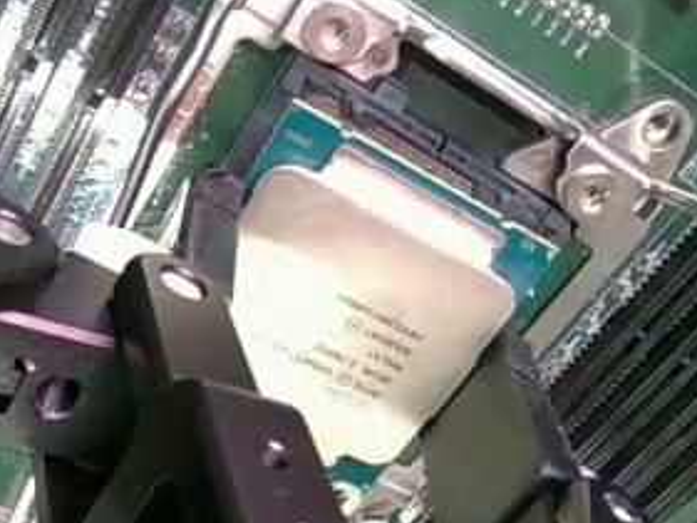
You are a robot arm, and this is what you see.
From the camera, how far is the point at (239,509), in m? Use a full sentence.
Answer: The point at (239,509) appears at a camera distance of 0.076 m.
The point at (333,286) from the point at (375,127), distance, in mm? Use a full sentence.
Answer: Going straight from the point at (333,286) to the point at (375,127) covers 25 mm.
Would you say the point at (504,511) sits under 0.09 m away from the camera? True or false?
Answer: False
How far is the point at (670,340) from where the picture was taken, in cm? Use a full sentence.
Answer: The camera sees the point at (670,340) at a depth of 17.2 cm.
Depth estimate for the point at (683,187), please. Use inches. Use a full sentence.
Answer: The camera sees the point at (683,187) at a depth of 6.3 in.
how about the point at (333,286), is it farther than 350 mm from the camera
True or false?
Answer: False
